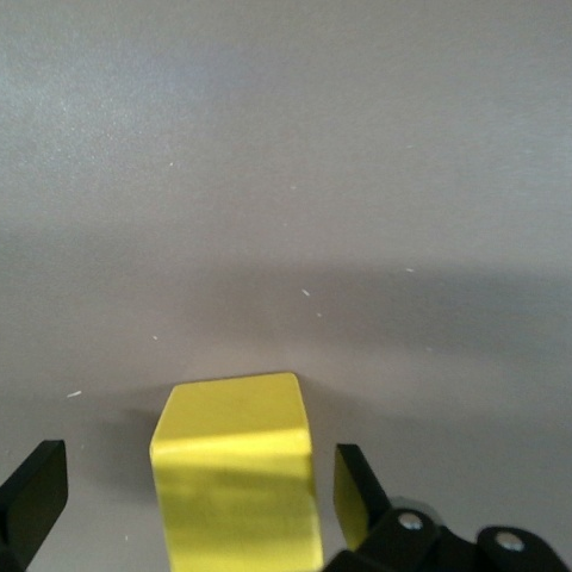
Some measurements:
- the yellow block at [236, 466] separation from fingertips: 30 mm
